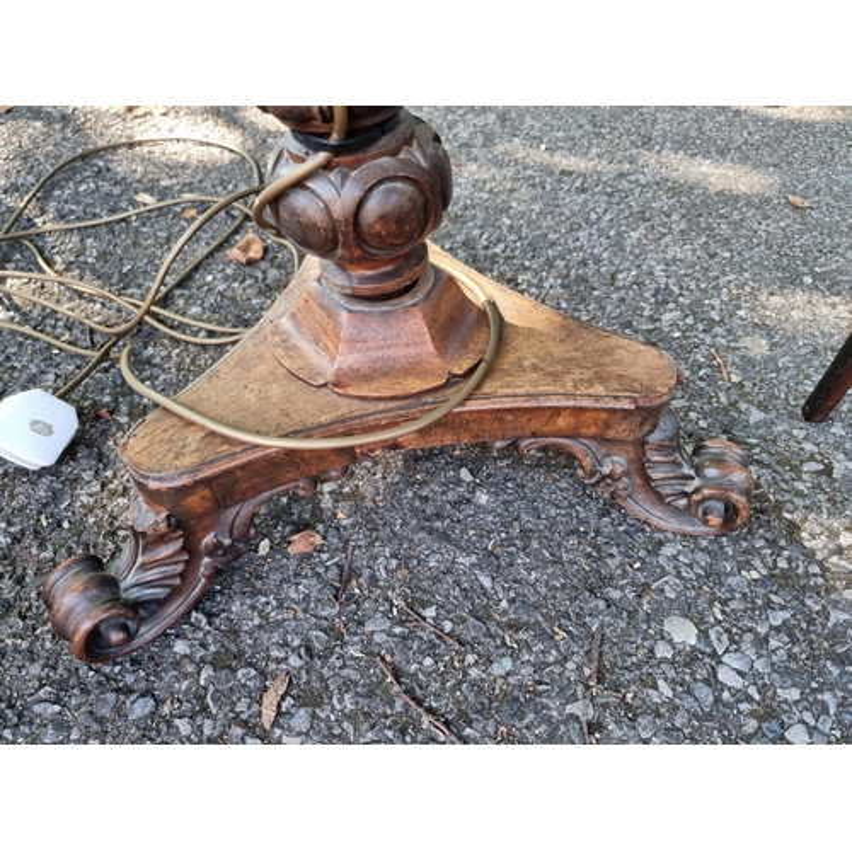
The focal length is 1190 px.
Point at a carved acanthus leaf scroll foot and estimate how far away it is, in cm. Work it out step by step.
Pixel: (150, 576)
Opposite edges: (55, 631), (341, 471)
Apparent size = √((341 - 55)² + (631 - 471)²) = 328 px
Actual size ≈ 16.0 cm
Depth = focal length × actual size / apparent size = 1190 × 16.0 / 328 = 58.0 cm
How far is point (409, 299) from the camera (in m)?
0.571
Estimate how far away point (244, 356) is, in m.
0.602
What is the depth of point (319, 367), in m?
0.580
